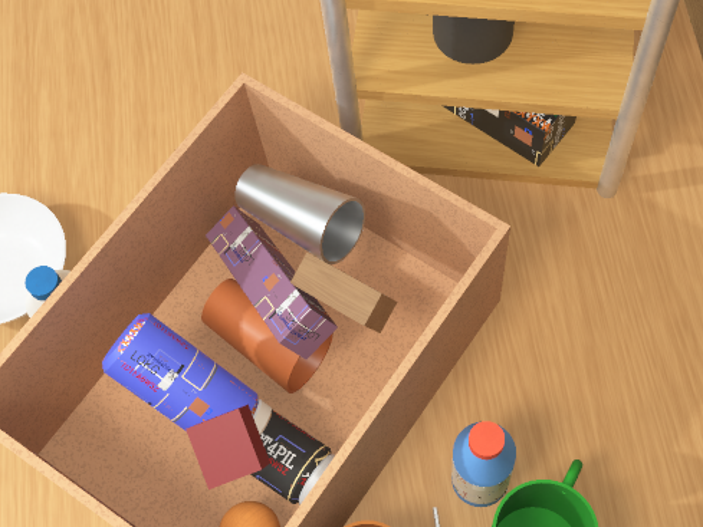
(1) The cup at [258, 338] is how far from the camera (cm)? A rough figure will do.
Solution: 99 cm.
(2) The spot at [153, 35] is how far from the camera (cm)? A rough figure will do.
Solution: 124 cm.
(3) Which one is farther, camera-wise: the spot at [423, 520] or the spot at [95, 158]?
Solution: The spot at [95, 158].
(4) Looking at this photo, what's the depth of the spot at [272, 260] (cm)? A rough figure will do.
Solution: 99 cm.
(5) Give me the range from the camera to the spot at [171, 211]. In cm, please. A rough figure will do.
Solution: 101 cm.
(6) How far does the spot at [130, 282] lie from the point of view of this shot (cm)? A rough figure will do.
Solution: 101 cm.
